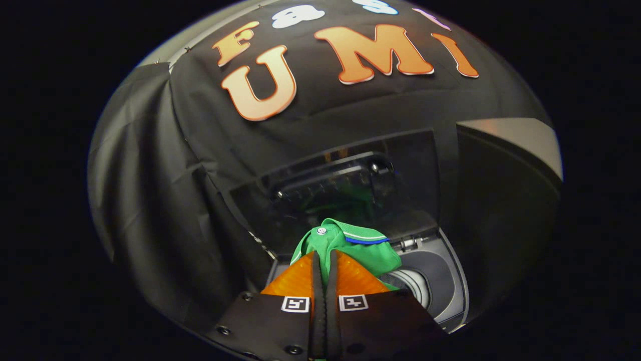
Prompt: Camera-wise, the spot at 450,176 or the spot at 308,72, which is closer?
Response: The spot at 308,72.

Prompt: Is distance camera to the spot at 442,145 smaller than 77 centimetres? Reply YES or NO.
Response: YES.

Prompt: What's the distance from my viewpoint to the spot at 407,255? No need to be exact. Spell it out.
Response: Twenty-six centimetres.

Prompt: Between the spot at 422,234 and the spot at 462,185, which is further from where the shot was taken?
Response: The spot at 462,185.

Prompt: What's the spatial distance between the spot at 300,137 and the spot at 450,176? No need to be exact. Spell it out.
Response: Sixty-six centimetres.

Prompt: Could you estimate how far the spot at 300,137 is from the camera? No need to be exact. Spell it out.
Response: Fifty-six centimetres.

